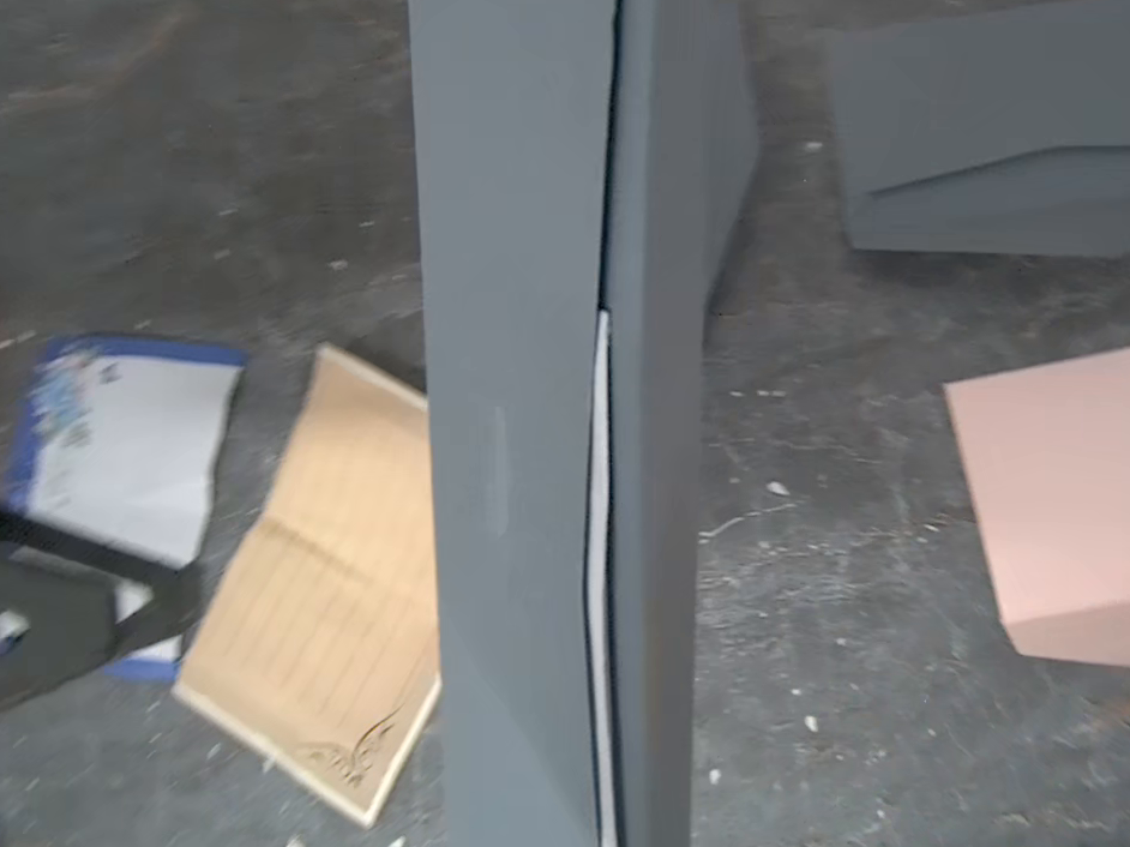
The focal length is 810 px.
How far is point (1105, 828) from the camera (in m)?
0.354
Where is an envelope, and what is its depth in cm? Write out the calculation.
Location: (1079, 126)
Opposite edges: (1039, 5), (1074, 255)
Size in pixels = sqrt((1074 - 1039)**2 + (255 - 5)**2) = 252 px
Physical size ~ 13.4 cm
Distance from the camera = focal length * physical size / size in pixels = 810 * 13.4 / 252 = 43.1 cm
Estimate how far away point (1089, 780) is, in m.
0.358
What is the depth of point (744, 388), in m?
0.408
